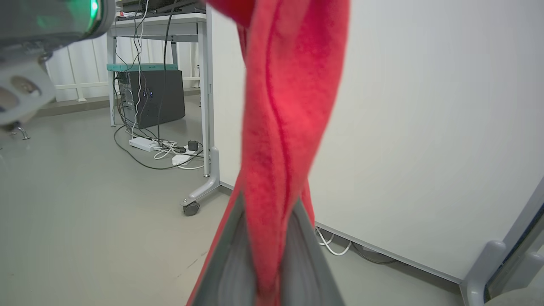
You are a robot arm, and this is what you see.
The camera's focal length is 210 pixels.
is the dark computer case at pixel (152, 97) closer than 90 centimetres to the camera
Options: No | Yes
No

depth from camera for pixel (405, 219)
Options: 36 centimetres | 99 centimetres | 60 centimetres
60 centimetres

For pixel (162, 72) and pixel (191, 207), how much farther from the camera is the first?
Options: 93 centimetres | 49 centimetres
93 centimetres

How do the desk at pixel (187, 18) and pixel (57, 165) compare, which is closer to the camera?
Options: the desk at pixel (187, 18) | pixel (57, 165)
the desk at pixel (187, 18)

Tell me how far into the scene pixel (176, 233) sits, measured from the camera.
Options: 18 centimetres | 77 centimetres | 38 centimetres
77 centimetres

